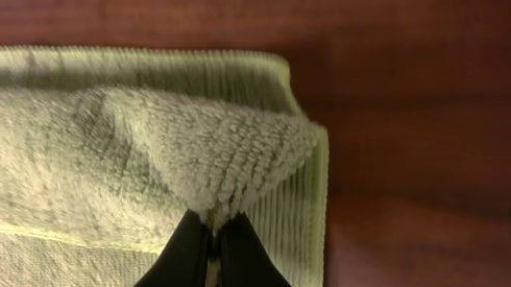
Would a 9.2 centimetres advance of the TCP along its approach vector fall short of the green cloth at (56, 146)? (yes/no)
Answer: no
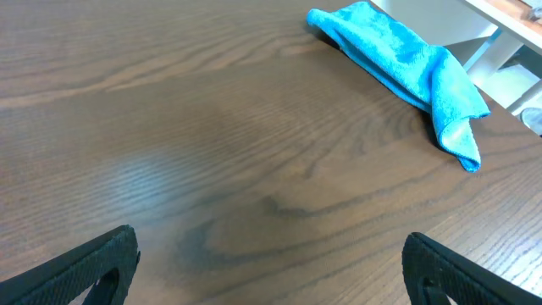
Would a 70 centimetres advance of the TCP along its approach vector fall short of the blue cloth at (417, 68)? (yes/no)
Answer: no
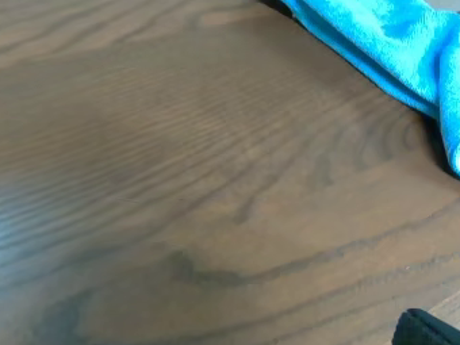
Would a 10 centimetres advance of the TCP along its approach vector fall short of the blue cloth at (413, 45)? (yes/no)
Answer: yes
